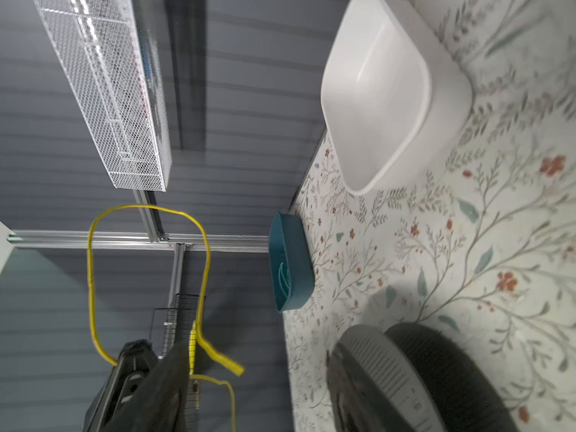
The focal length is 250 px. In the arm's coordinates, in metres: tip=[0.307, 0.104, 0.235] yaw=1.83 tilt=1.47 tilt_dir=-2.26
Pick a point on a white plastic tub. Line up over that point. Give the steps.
White plastic tub: pixel (397, 89)
Going straight down, the gripper lands: right of the picture
Offset right in the picture: about -0.096 m
Offset up in the picture: about 0.300 m
Picture right, in the arm's axes = (cos(yaw), sin(yaw)) = (cos(1.83), sin(1.83)) = (-0.256, 0.967)
Picture up, in the arm's axes = (-sin(yaw), cos(yaw)) = (-0.967, -0.256)
Move = offset right * picture right + offset up * picture up = -0.096 * (-0.256, 0.967) + 0.300 * (-0.967, -0.256) = (-0.266, -0.170) m
Goal = tip + move = (0.307, 0.104) + (-0.266, -0.170) = (0.041, -0.066) m
Distance to move = sqrt((-0.266)^2 + (-0.170)^2) = 0.316 m
Lined up already (within 0.02 m)? 0.316 >= 0.02, so no
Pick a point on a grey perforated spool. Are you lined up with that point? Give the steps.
Grey perforated spool: pixel (376, 354)
Going straight down, the gripper lands: right of the picture
Offset right in the picture: about -0.173 m
Offset up in the picture: about -0.002 m
Picture right, in the arm's axes = (cos(yaw), sin(yaw)) = (cos(1.83), sin(1.83)) = (-0.256, 0.967)
Picture up, in the arm's axes = (-sin(yaw), cos(yaw)) = (-0.967, -0.256)
Move = offset right * picture right + offset up * picture up = -0.173 * (-0.256, 0.967) + (-0.002) * (-0.967, -0.256) = (0.046, -0.167) m
Goal = tip + move = (0.307, 0.104) + (0.046, -0.167) = (0.353, -0.063) m
Distance to move = sqrt(0.046^2 + (-0.167)^2) = 0.173 m
Lined up (within 0.02 m)? 0.173 >= 0.02, so no
